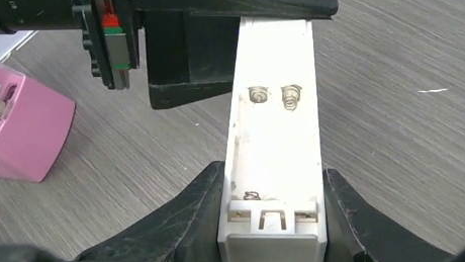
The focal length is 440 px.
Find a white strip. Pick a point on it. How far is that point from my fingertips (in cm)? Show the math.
Where the fingertips would meet: at (273, 178), depth ≈ 14.9 cm
White strip: at (272, 233), depth ≈ 12.5 cm
Forward = object depth - fingertip depth = 12.5 - 14.9 = -2.4 cm
Right of the fingertips ≈ 0.0 cm
Down from the fingertips ≈ 1.3 cm
Total distance = sqrt(forward^2 + right^2 + down^2) = sqrt((-2.4)^2 + 0.0^2 + 1.3^2) = 2.7 cm
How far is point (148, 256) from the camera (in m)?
0.075
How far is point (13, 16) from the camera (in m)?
0.176
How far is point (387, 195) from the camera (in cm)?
35.4
